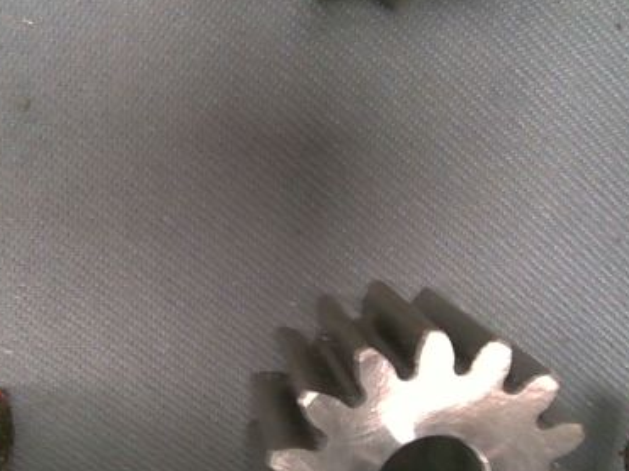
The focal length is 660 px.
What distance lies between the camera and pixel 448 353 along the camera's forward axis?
80 millimetres

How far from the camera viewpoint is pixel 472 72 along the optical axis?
0.101m

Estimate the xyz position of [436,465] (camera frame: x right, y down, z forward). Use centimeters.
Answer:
(1.7, 3.2, 9.1)

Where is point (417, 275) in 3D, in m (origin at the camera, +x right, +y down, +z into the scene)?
(0.016, 0.006, 0.104)

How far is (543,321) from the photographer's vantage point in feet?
0.363

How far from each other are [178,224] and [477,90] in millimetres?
48

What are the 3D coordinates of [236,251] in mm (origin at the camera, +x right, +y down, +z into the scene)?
(-12, 2, 97)

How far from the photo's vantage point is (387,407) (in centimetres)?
8.0

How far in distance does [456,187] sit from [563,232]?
0.065 feet

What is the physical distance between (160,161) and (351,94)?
29mm

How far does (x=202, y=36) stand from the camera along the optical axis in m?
0.091

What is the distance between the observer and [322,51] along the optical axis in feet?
0.312

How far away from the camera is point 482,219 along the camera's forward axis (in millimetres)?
105

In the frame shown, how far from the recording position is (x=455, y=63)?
0.100m

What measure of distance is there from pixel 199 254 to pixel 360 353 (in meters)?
0.031

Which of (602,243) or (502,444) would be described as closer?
(502,444)

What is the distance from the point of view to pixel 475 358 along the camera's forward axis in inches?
3.19

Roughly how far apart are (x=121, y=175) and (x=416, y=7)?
0.048 meters

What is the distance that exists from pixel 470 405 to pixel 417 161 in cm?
3.7

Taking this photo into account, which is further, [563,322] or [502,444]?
[563,322]
